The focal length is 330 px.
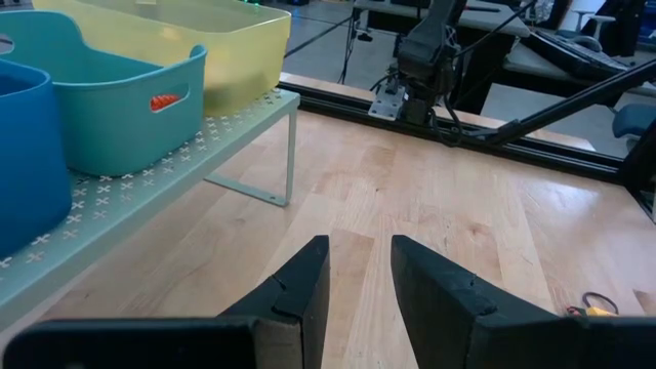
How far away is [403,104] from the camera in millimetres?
609

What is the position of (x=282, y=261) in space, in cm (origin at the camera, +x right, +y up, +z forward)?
(-4.8, -7.4, 33.1)

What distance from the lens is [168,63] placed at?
24.2 centimetres

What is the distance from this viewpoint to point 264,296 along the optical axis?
6.5cm

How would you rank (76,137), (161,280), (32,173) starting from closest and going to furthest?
1. (32,173)
2. (76,137)
3. (161,280)

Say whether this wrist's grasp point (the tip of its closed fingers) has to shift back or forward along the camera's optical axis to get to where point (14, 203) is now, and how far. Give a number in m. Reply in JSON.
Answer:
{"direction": "forward", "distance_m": 0.031}

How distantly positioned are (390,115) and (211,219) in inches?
14.72

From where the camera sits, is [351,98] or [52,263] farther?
[351,98]

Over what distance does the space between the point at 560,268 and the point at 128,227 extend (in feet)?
1.375

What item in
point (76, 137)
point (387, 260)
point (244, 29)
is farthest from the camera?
point (387, 260)

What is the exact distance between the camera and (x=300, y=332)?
0.058 metres

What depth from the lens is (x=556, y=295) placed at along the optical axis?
0.337 metres

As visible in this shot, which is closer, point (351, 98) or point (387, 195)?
point (387, 195)

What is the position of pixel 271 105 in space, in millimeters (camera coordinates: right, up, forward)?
(-55, 77, 307)

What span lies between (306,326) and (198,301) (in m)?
0.256

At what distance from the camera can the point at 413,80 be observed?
0.566 metres

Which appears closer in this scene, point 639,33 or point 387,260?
point 387,260

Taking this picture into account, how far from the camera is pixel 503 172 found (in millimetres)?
525

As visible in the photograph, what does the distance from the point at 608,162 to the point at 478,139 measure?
0.734 ft

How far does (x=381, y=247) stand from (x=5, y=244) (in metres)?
0.298

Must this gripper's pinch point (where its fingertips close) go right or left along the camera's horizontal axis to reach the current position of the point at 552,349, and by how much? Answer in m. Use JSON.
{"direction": "right", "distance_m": 0.017}

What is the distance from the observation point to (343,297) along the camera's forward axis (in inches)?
12.04

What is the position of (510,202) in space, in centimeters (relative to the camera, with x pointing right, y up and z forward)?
(25.2, -2.0, 46.2)

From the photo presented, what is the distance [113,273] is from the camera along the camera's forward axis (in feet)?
0.975

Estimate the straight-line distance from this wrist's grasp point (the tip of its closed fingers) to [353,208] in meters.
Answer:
0.303

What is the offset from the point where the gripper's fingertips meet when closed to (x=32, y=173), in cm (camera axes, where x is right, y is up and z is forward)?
(-14.1, 2.5, 3.4)

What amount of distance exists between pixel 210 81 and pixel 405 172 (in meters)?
0.317
